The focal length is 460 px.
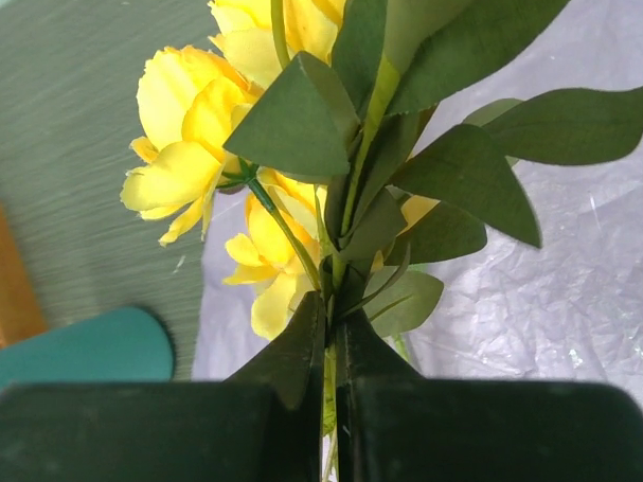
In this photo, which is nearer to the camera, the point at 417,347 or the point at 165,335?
the point at 417,347

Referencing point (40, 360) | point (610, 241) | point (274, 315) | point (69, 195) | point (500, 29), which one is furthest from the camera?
point (69, 195)

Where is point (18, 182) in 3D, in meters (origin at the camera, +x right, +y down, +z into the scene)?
(-0.356, -0.068, 0.550)

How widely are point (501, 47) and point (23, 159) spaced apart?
1.942 feet

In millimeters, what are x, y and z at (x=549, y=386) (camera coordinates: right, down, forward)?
(17, 11, 33)

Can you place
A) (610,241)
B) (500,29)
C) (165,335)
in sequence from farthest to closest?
(165,335), (610,241), (500,29)

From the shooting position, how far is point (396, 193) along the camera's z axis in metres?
0.122

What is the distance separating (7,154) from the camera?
553mm

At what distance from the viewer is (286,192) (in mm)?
141

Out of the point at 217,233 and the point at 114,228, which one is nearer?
the point at 217,233

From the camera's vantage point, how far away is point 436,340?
32.6 centimetres

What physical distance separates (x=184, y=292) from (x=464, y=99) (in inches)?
11.87

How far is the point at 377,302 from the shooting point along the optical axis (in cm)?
14.1

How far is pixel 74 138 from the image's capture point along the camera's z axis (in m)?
0.497

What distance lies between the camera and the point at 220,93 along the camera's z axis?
0.399 ft

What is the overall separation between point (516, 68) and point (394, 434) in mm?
313

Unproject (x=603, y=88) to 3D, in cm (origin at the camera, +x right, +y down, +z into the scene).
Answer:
(17.1, -9.2, 27.0)

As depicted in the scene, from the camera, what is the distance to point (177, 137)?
5.07 inches

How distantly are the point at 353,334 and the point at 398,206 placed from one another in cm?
3.9

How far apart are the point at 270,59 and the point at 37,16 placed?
0.523 metres

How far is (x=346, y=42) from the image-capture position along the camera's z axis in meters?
0.104

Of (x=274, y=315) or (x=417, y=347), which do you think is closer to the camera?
(x=274, y=315)
